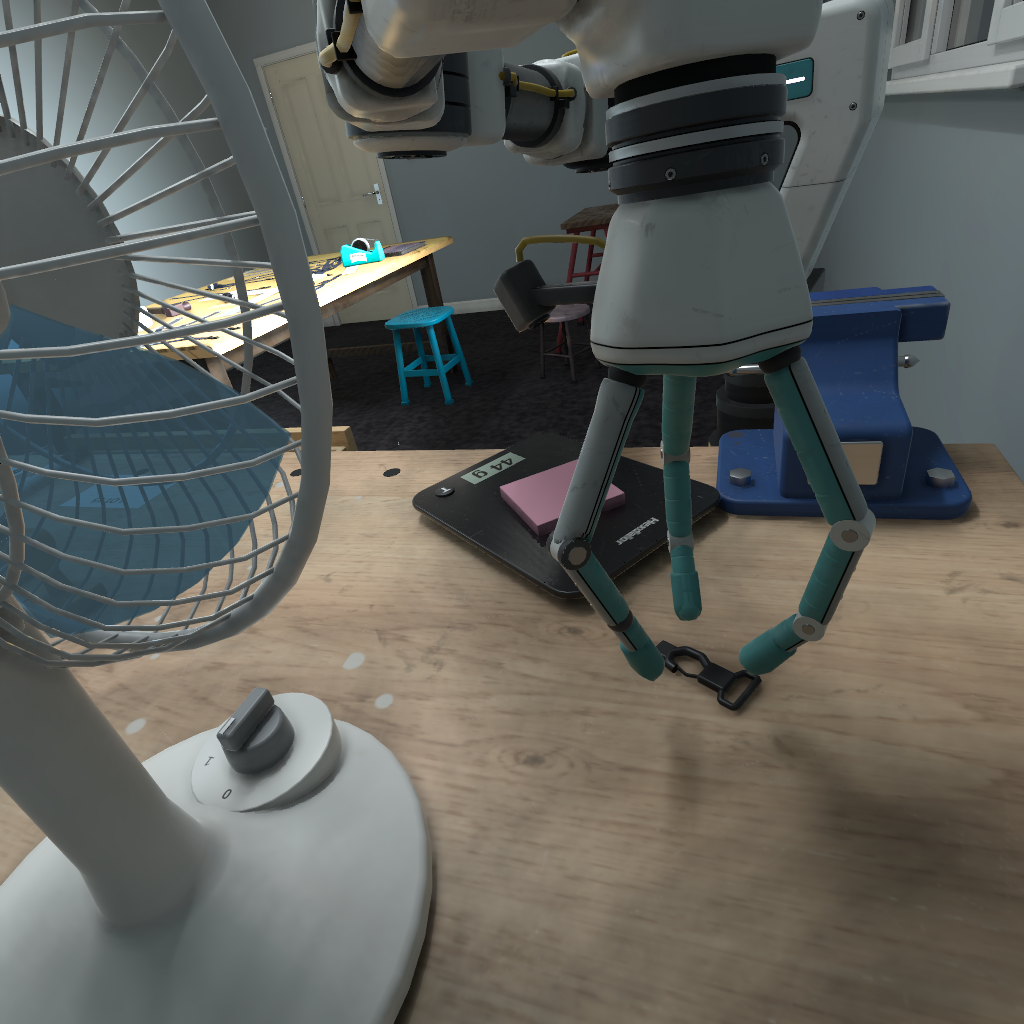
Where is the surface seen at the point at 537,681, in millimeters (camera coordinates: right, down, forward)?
(15, 100, 358)

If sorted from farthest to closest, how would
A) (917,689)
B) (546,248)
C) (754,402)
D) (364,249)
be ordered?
(546,248)
(364,249)
(754,402)
(917,689)

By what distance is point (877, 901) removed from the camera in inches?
9.21

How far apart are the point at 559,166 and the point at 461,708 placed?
489.1 centimetres

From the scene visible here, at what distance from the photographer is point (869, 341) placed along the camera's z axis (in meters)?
0.450

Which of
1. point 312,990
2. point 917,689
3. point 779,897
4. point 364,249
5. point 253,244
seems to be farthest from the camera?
point 253,244

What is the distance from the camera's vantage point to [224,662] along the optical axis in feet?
1.377

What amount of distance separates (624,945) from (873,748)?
0.149 metres

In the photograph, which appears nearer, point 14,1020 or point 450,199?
point 14,1020

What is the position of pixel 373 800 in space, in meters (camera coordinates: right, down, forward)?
(-0.065, 0.136, 0.285)

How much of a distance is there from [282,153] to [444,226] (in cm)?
148.4

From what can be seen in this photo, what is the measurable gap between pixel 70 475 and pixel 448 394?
129.43 inches

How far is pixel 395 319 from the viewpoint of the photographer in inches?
130.16

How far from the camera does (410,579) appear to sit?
0.468 meters

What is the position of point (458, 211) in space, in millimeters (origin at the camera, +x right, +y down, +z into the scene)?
(-426, -2395, 4832)

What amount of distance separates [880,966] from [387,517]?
1.473 feet

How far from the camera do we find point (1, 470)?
0.406 feet

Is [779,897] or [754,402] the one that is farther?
[754,402]

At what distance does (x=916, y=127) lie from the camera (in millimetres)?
1664

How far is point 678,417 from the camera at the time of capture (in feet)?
0.993

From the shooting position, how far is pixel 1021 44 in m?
1.246

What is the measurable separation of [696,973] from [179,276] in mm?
5268

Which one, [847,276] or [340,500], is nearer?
[340,500]
